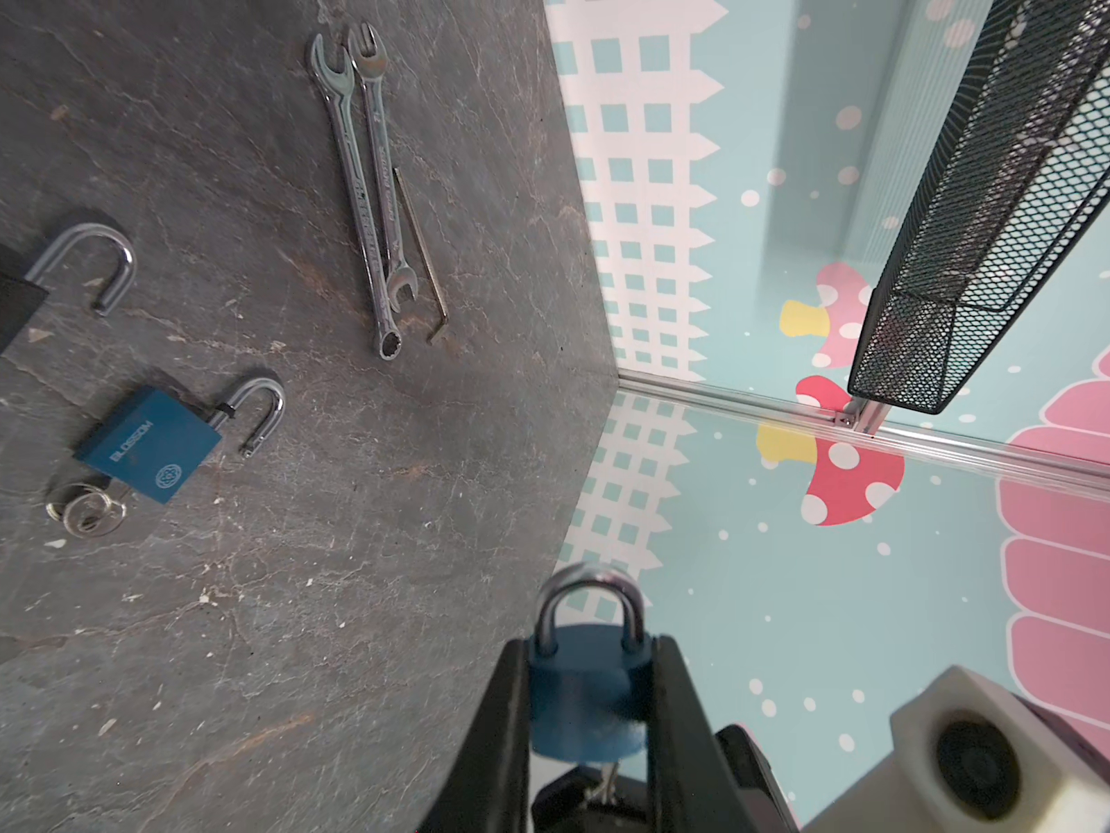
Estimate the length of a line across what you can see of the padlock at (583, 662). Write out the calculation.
True size: about 2.2 cm
Opposite edges: (528, 662), (651, 662)
Size in pixels = 651 - 528 = 123 px
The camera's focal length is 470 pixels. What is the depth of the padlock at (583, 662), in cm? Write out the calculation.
Distance = focal length * true size / size in pixels = 470 * 2.2 / 123 = 8.4 cm
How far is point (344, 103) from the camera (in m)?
0.253
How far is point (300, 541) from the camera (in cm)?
28.6
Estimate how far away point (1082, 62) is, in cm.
32.8
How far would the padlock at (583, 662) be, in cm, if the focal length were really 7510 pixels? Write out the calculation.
Distance = focal length * true size / size in pixels = 7510 * 2.2 / 123 = 134.3 cm
